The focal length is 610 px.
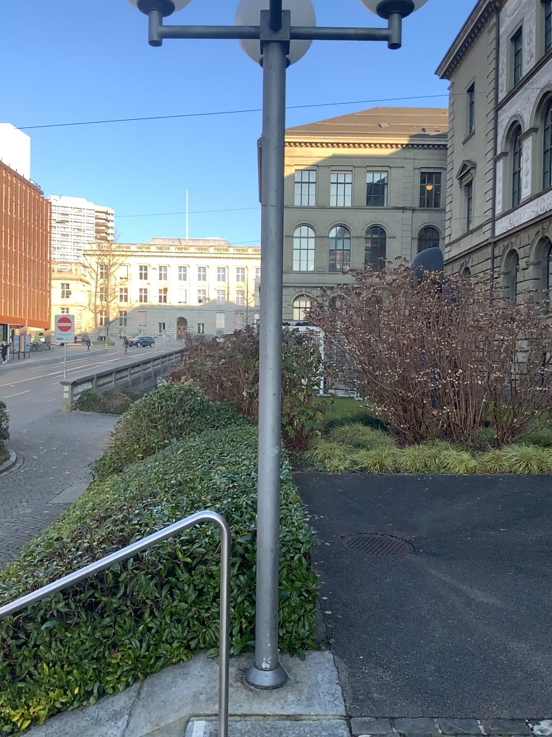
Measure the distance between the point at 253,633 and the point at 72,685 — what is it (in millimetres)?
1090

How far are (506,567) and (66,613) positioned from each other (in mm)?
3193

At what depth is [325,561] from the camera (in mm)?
4875

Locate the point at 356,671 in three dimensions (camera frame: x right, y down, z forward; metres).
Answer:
(0.42, 1.59, 3.14)

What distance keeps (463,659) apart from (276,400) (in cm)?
174

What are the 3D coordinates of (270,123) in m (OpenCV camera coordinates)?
(-0.02, -1.13, 2.92)

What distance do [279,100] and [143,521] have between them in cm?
271

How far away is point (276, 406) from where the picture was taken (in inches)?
119

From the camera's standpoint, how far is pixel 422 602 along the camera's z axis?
159 inches

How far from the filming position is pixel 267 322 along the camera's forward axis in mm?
2994

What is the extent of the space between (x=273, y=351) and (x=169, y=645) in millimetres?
1716

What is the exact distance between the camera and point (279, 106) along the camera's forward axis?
292 centimetres

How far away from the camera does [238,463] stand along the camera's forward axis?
4992 mm

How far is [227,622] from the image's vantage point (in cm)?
335

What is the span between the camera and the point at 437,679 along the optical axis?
3055 millimetres

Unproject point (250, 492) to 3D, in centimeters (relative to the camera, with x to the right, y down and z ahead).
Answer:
(-18, 94, 436)

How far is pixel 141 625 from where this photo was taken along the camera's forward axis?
3.40 metres

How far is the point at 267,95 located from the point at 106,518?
291cm
